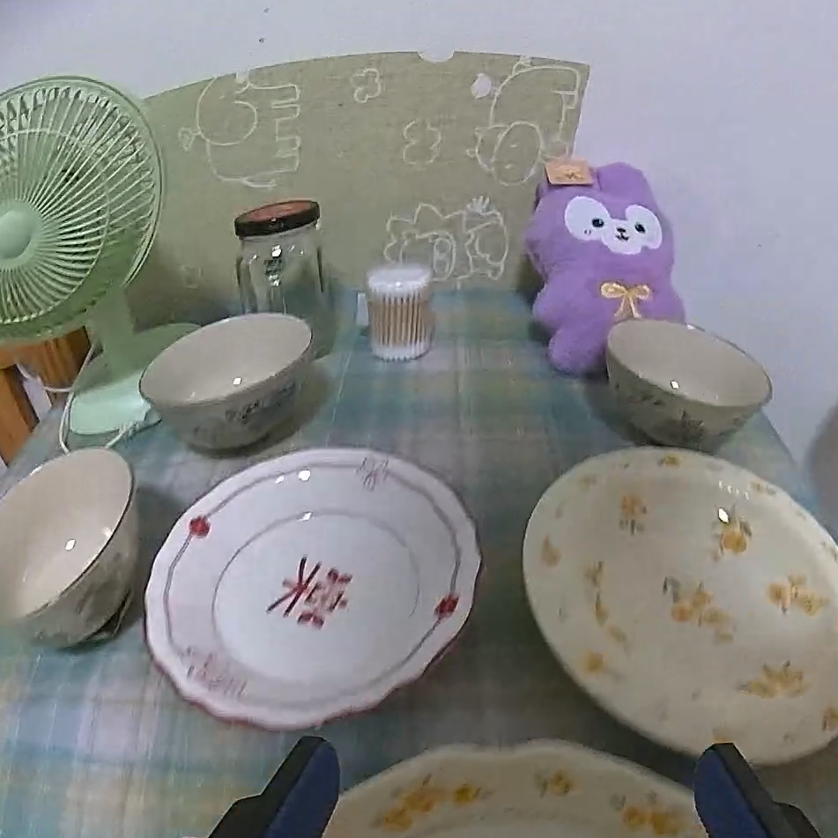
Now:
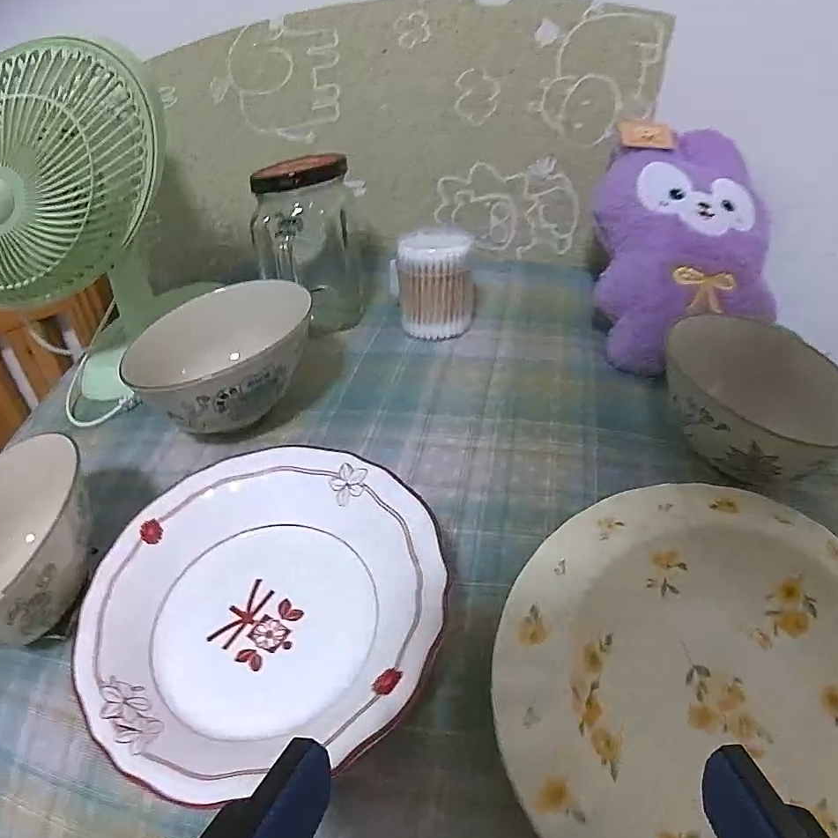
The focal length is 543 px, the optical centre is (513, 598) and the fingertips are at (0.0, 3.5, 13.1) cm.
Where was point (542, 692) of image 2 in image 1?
[566, 598]
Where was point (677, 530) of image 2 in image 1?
[636, 482]
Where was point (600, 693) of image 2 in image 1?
[604, 600]
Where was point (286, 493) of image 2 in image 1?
[318, 485]
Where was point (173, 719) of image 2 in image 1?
[252, 673]
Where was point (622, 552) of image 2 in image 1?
[600, 501]
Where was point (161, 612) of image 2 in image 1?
[218, 593]
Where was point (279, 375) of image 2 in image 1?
[293, 391]
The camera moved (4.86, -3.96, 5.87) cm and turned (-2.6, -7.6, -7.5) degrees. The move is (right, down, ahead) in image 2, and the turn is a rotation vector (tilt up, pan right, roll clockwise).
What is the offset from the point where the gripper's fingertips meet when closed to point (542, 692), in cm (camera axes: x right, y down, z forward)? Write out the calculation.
In image 1: (566, 598)
Lens distortion: small
With the camera's turn undone = (566, 598) rotated by (2.6, 7.6, 7.5) degrees = (641, 585)
Parallax in y = 585 − 692 = -107 px
Pixels from centre = 585 − 598 = -13 px
Depth = (focal length × move down − pixels from centre × move ahead) / parallax = (543 × (-3.96) − (-13) × 5.87) / (-107) = (-2150.28 − (-76.31)) / (-107) = -2073.97 / (-107) = 19.4 cm
Right of the camera = (x − centre x) × depth / focal length = (542 − 513) × 19.4 / 543 = 1.0 cm
Down from the camera = (y − centre y) × depth / focal length = (692 − 598) × 19.4 / 543 = 3.4 cm
Offset = (right, down, depth) − fingertips = (1.0, 3.4, 19.4) − (0.0, 3.5, 13.1) = (1.0, -0.1, 6.3) cm
Would closing now pinch that exact spot? no
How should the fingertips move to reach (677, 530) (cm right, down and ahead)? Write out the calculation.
In image 1: (636, 482)
Lens distortion: small
With the camera's turn undone = (636, 482) rotated by (2.6, 7.6, 7.5) degrees = (733, 473)
Parallax in y = 473 − 530 = -57 px
Pixels from centre = 473 − 598 = -125 px
Depth = (focal length × move down − pixels from centre × move ahead) / parallax = (543 × (-3.96) − (-125) × 5.87) / (-57) = (-2150.28 − (-733.75)) / (-57) = -1416.53 / (-57) = 24.9 cm
Right of the camera ≈ 7.8 cm
Down from the camera ≈ -3.2 cm
Offset = (right, down, depth) − fingertips = (7.8, -3.2, 24.9) − (0.0, 3.5, 13.1) = (7.8, -6.7, 11.8) cm
Would closing now pinch that exact spot? no
